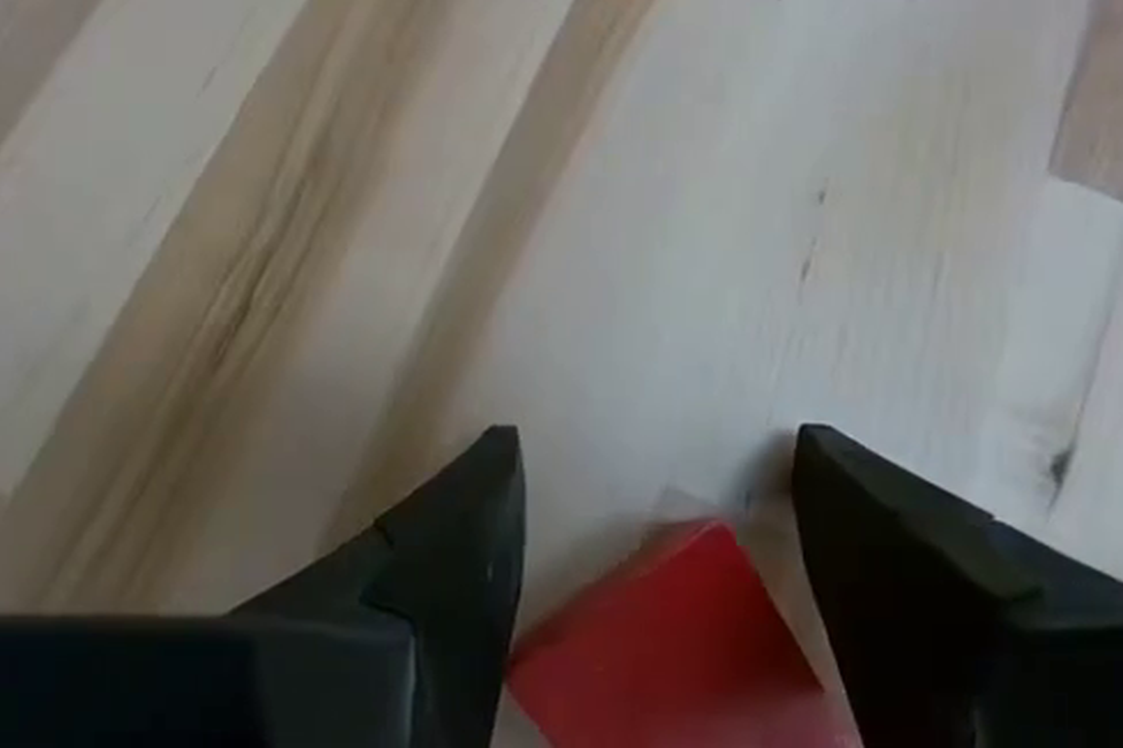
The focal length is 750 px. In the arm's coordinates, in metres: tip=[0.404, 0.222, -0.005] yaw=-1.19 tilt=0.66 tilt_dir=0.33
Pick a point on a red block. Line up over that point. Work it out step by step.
Red block: pixel (675, 634)
Where the gripper would land: (657, 464)
Gap right in the picture ≈ 0.001 m
Gap up in the picture ≈ -0.023 m
Picture right, in the arm's axes = (cos(yaw), sin(yaw)) = (cos(-1.19), sin(-1.19)) = (0.372, -0.928)
Picture up, in the arm's axes = (-sin(yaw), cos(yaw)) = (0.928, 0.372)
Move = gap right * picture right + gap up * picture up = 0.001 * (0.372, -0.928) + (-0.023) * (0.928, 0.372) = (-0.021, -0.009) m
New position = tip + move = (0.404, 0.222) + (-0.021, -0.009) = (0.383, 0.213) m
Length of the move = sqrt((-0.021)^2 + (-0.009)^2) = 0.023 m
Lined up before the move (within 0.02 m)? 0.023 >= 0.02, so no
